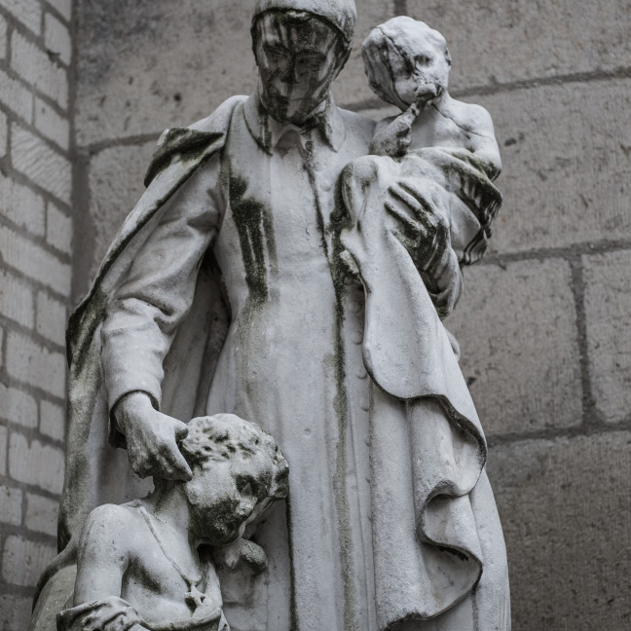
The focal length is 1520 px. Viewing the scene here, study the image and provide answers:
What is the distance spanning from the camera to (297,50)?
3070 mm

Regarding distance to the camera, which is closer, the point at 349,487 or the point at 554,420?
the point at 349,487

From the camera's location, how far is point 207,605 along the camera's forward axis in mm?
2794

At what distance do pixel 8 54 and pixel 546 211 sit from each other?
175cm

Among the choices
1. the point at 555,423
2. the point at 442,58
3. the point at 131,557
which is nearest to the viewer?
the point at 131,557

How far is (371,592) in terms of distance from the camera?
2.96 m

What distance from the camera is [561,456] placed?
4387mm

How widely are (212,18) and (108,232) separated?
79cm

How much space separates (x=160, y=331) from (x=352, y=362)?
420mm

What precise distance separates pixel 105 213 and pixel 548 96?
4.88ft

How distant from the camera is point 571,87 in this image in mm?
4687

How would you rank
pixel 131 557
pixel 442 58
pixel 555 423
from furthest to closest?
pixel 555 423, pixel 442 58, pixel 131 557

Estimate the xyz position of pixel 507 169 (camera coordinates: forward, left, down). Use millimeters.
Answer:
(4653, -590, -447)

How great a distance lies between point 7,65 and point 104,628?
255cm

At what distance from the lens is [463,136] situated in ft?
10.7

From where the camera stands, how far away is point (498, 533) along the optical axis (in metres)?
2.98

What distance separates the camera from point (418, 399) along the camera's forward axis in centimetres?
297

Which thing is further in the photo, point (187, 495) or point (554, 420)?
point (554, 420)

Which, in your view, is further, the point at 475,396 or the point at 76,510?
the point at 475,396

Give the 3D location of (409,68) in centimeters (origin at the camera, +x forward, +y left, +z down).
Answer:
(325, -20, -53)

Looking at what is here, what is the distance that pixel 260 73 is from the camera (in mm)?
3192

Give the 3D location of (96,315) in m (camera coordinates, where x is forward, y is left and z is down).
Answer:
(3.26, 0.47, 0.00)

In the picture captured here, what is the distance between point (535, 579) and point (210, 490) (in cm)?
171
